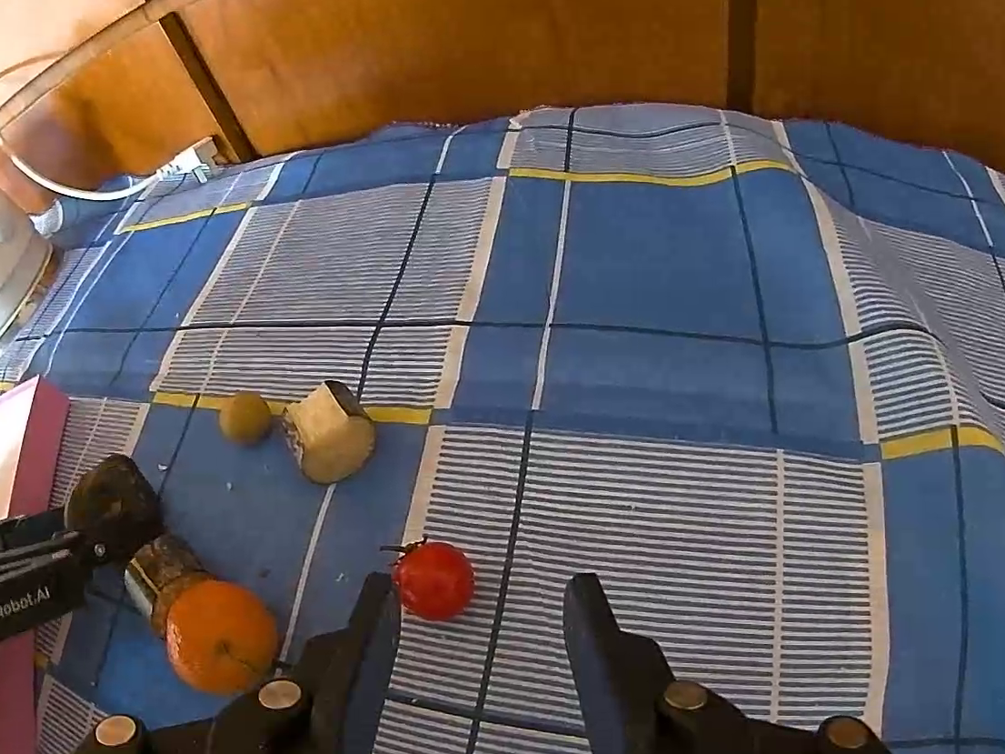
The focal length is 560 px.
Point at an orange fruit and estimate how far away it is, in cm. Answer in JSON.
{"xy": [217, 627], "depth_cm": 16.6}
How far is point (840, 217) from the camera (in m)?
0.212
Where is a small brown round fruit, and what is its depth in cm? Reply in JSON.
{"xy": [243, 417], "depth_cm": 23.1}
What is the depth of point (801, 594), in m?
0.163
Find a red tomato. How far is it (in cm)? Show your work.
Pixel: (434, 573)
Edge pixels: (419, 542), (450, 617)
Apparent span = sqrt((450 - 419)^2 + (617 - 542)^2) = 81 px
True span ≈ 2.7 cm
Distance from the camera = focal length * true span / apparent span = 560 * 2.7 / 81 = 18.7 cm
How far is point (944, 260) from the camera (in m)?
0.209
